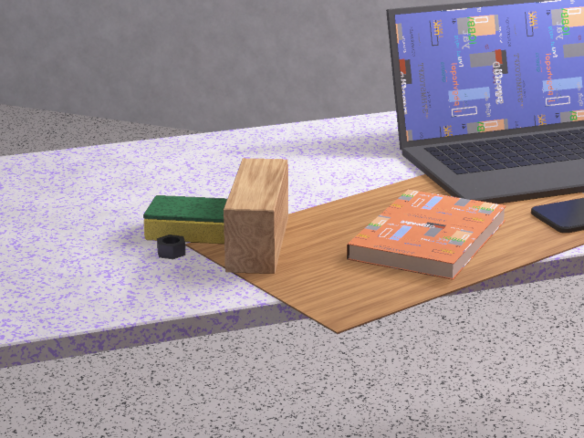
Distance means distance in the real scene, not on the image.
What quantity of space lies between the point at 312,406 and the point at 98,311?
140.0 cm

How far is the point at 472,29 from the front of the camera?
75.06 inches

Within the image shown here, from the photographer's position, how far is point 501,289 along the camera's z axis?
330.6 centimetres

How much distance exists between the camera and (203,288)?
1.496 m

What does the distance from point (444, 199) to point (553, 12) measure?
425mm

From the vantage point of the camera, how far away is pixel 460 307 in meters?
3.214

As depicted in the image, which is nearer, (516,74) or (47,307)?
(47,307)

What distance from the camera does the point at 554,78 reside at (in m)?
1.949

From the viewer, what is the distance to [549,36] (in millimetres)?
1944

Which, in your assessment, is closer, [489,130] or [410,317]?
[489,130]

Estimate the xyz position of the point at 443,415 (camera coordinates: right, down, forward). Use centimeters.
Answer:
(31.1, 40.5, 275.4)

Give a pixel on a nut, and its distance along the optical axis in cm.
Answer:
(171, 246), 156.5 cm

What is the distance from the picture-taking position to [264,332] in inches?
122.13

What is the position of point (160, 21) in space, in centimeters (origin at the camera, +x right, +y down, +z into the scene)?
(-43.0, -64.4, 435.6)

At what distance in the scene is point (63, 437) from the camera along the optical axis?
8.811ft

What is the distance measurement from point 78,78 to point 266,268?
3168 mm

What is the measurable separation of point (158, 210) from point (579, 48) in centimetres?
71.8

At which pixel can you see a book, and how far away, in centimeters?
(427, 234), 157.8 centimeters

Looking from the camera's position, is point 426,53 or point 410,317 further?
point 410,317
